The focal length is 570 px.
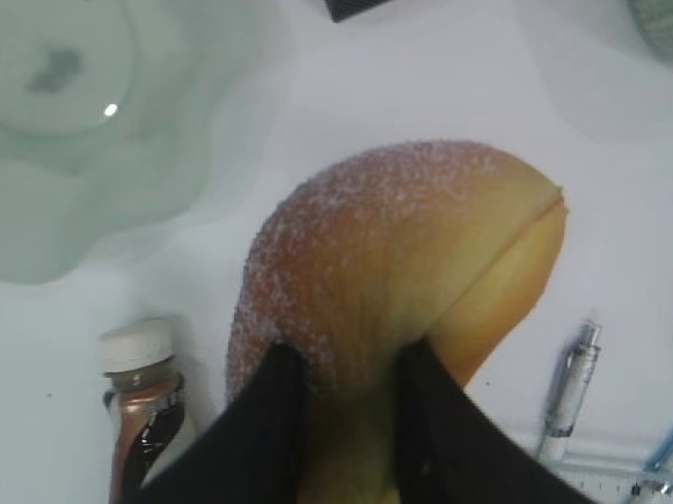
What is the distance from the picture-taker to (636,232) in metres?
0.31

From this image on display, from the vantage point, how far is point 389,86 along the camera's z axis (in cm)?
29.1

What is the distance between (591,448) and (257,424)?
0.29 m

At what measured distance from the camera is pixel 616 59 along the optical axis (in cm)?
29.3

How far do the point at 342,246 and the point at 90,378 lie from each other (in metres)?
0.24

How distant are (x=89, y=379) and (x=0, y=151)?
124 mm

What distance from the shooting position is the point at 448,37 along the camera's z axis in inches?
11.36

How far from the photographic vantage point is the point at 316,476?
0.345 ft

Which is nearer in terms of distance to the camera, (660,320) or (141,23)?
(141,23)

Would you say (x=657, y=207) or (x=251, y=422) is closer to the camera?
(x=251, y=422)

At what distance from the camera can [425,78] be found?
29.1 centimetres

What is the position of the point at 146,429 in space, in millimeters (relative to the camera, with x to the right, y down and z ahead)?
(-86, 80, 265)

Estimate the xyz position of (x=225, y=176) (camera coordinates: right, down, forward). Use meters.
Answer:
(-0.057, -0.039, 0.293)

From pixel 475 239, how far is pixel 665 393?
0.27m

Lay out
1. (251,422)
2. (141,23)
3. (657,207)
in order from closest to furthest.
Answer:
1. (251,422)
2. (141,23)
3. (657,207)

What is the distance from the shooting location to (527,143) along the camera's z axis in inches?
11.71

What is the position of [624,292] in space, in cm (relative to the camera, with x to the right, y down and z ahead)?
(15.6, 2.2, 31.0)

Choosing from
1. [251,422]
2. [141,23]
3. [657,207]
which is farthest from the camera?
[657,207]

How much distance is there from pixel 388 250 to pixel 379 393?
0.03m

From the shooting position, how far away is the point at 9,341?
0.982ft

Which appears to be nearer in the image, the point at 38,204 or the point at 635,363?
the point at 38,204

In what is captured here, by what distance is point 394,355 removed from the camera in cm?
10.8

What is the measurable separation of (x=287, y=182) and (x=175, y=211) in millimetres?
60
